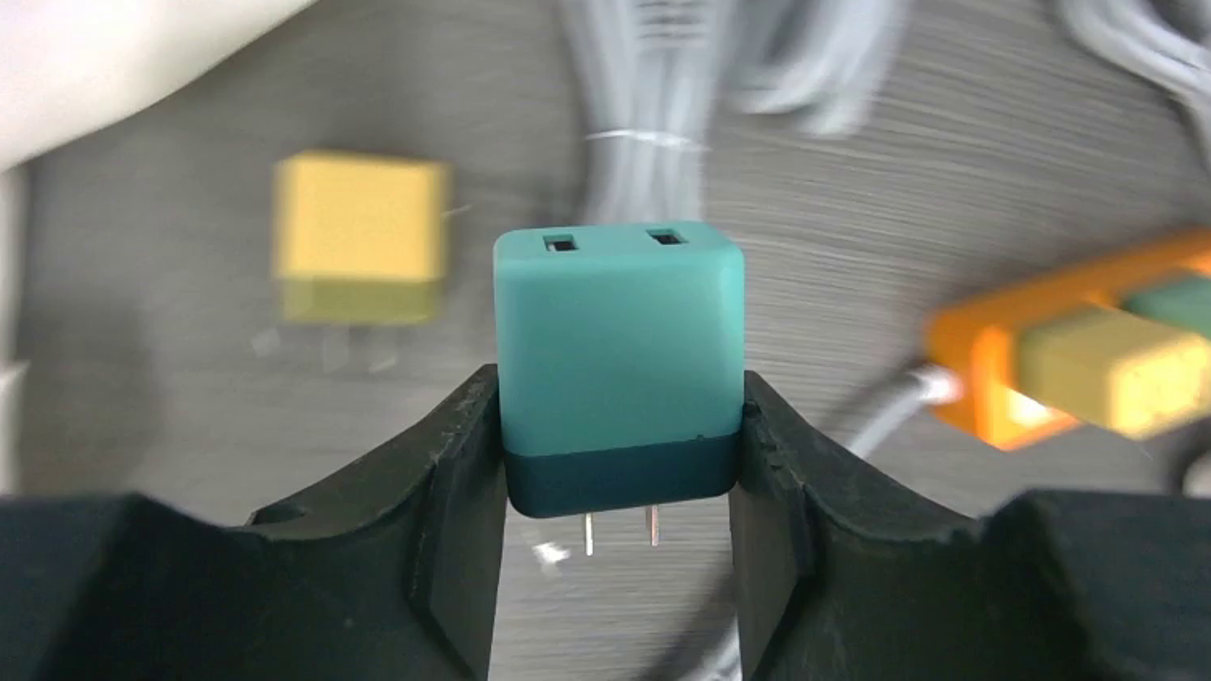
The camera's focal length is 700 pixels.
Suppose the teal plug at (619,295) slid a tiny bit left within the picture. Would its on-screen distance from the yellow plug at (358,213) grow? no
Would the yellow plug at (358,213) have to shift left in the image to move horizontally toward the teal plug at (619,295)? no
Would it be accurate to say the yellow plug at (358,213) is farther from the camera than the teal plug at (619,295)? yes
